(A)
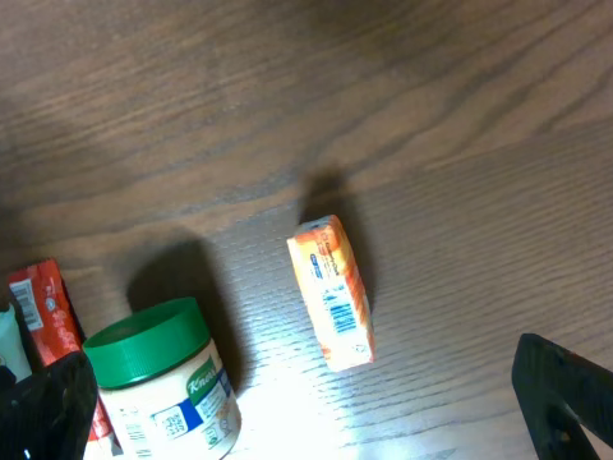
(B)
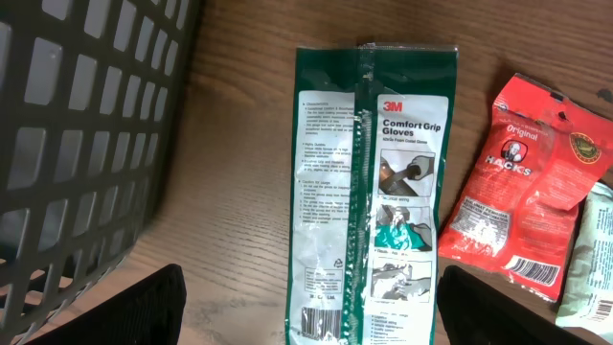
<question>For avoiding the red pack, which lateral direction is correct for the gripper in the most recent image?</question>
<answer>Left.</answer>
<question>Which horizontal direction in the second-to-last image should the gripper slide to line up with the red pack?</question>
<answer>Left.</answer>
